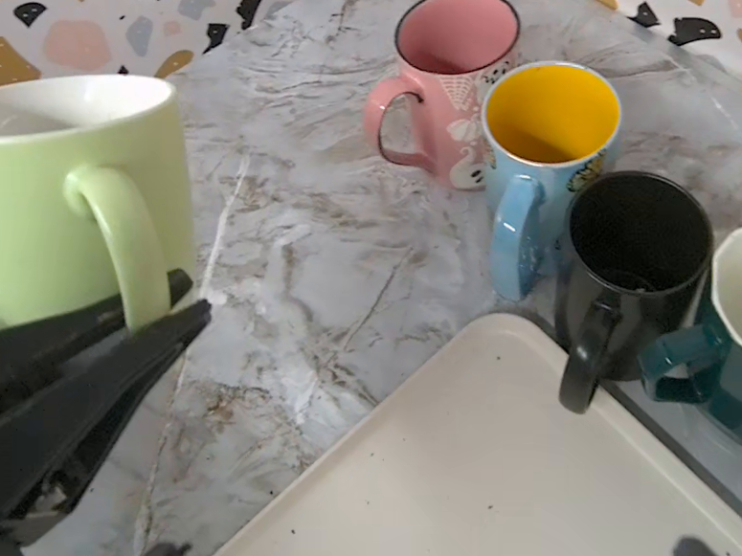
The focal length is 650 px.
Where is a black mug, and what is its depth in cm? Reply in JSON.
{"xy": [636, 242], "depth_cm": 40.8}
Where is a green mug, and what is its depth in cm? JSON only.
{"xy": [55, 158], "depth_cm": 19.9}
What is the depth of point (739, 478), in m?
0.368
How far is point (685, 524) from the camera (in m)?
0.354
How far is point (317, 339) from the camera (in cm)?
45.2
